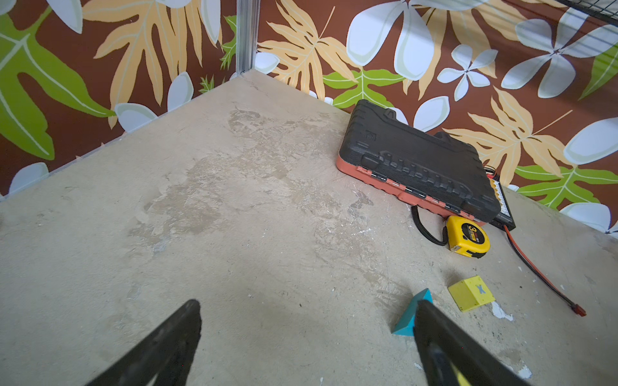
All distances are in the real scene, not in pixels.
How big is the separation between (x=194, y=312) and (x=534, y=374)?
1.225 ft

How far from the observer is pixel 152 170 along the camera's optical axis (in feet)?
0.934

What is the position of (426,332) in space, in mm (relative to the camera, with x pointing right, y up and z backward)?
(47, -52, -86)

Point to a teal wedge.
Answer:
[410,317]

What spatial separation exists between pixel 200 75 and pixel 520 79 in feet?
2.130

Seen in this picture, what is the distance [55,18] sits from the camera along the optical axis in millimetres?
235

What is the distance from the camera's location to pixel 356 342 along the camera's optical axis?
220 mm

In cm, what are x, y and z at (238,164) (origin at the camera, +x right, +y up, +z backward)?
(-10.5, 3.8, -33.1)

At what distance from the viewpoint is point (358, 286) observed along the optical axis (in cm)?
25.8

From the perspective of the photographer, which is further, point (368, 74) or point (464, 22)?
point (368, 74)

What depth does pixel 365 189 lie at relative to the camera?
36.9cm

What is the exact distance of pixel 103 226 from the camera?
22.6 cm

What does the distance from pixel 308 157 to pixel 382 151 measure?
0.124 meters

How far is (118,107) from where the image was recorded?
33.7 cm

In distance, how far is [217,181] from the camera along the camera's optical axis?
0.984ft

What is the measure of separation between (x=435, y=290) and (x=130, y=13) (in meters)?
0.540

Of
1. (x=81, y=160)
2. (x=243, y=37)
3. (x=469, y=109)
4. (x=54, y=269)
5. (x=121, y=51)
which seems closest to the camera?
(x=54, y=269)

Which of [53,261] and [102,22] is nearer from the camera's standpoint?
[53,261]
